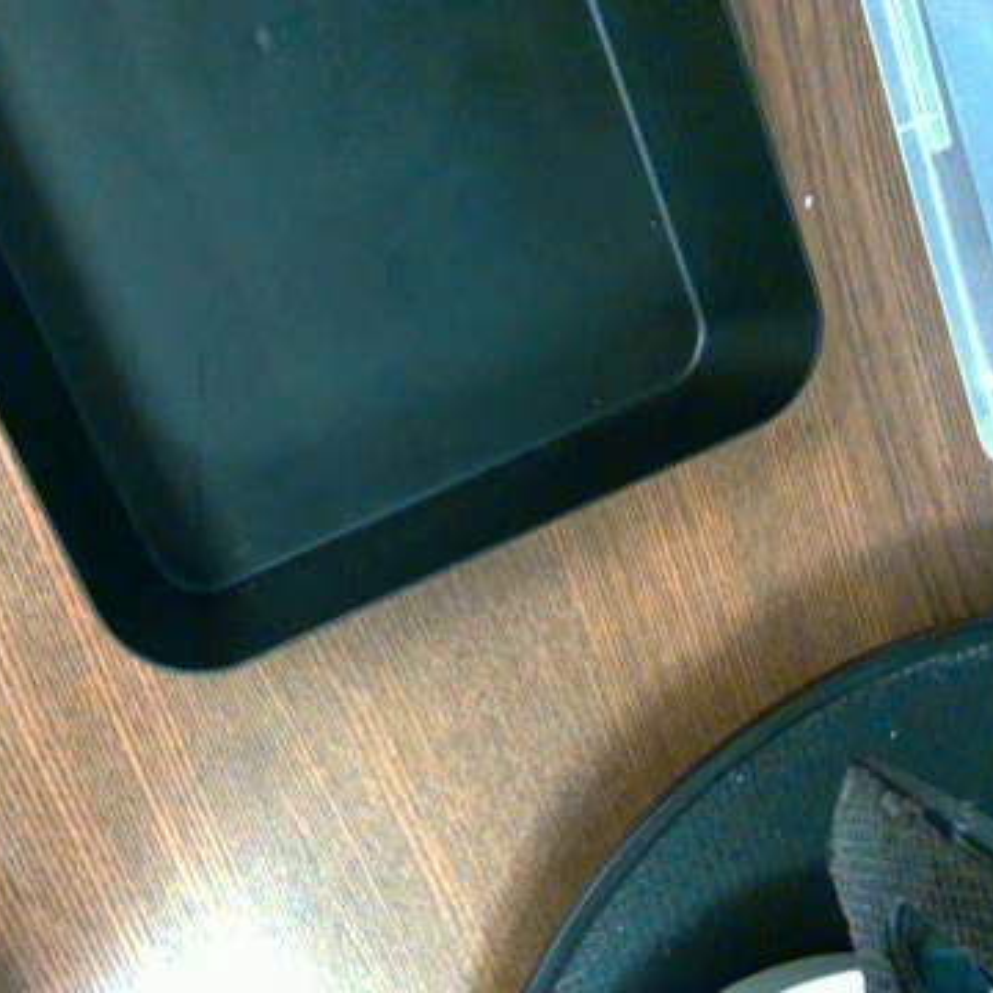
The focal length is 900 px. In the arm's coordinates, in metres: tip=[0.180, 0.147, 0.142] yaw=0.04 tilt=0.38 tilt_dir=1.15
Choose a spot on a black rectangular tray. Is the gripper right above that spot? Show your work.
Black rectangular tray: pixel (335, 238)
Going straight down, the gripper lands at: (312, 562)
Offset right in the picture ≈ 0.007 m
Offset up in the picture ≈ 0.085 m
Picture right, in the arm's axes = (cos(yaw), sin(yaw)) = (cos(0.04), sin(0.04)) = (0.999, 0.040)
Picture up, in the arm's axes = (-sin(yaw), cos(yaw)) = (-0.040, 0.999)
Move = offset right × picture right + offset up × picture up = 0.007 × (0.999, 0.040) + 0.085 × (-0.040, 0.999) = (0.004, 0.085) m
Target = tip + move = (0.180, 0.147) + (0.004, 0.085) = (0.184, 0.232) m
Distance to move = √(0.004² + 0.085²) = 0.085 m
Lined up (within 0.02 m)? 0.085 ≥ 0.02, so no
